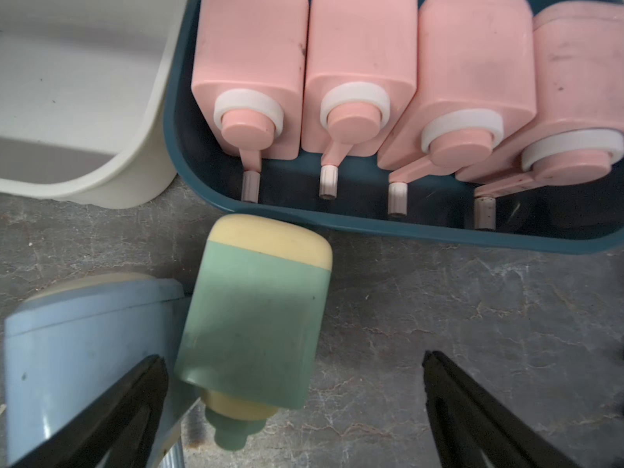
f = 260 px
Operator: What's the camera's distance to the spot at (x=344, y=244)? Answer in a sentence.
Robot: The camera is separated from the spot at (x=344, y=244) by 7.4 inches.
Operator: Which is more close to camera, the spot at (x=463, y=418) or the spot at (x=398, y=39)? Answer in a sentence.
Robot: Comparing the spot at (x=463, y=418) with the spot at (x=398, y=39), the nearer to the camera is the spot at (x=463, y=418).
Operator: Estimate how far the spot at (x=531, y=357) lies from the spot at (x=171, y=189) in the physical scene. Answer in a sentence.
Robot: The spot at (x=531, y=357) lies at a distance from the spot at (x=171, y=189) of about 10.5 inches.
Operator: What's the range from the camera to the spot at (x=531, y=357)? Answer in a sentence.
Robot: The camera sees the spot at (x=531, y=357) at a depth of 7.2 inches.
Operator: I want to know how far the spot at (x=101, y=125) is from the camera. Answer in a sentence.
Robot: The camera sees the spot at (x=101, y=125) at a depth of 7.2 inches.
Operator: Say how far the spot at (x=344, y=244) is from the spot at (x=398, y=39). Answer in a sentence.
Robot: Measured in 3D, the distance from the spot at (x=344, y=244) to the spot at (x=398, y=39) is 4.4 inches.
